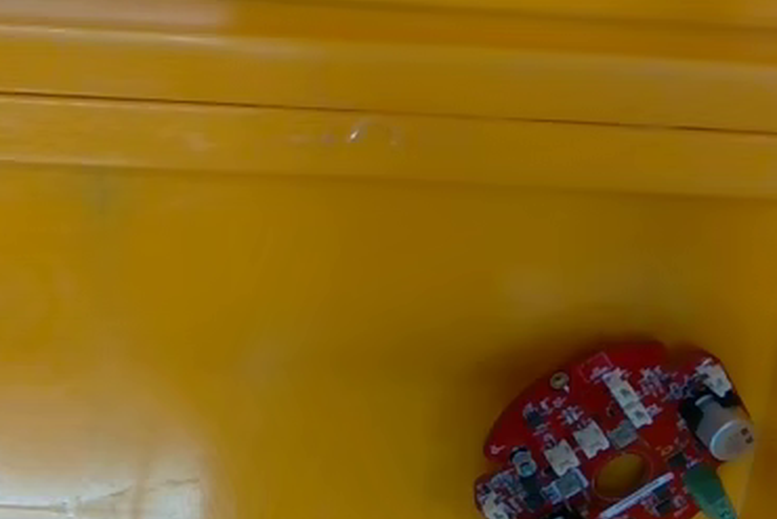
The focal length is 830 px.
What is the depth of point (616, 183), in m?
0.186
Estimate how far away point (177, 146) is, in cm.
18.2
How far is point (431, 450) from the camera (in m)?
0.280
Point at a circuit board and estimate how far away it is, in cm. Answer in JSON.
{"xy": [563, 440], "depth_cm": 26.3}
